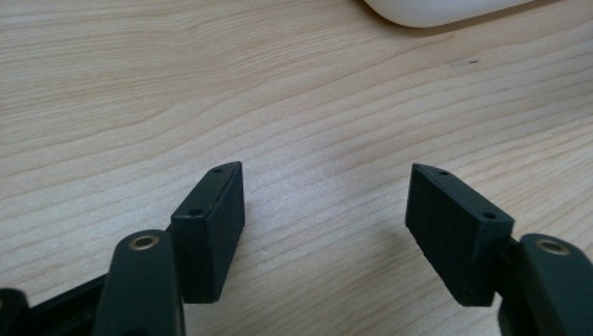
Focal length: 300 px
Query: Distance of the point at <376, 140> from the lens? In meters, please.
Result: about 0.131 metres
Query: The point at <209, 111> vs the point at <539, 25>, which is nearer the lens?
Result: the point at <209, 111>
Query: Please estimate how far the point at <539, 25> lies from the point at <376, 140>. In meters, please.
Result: about 0.143 metres
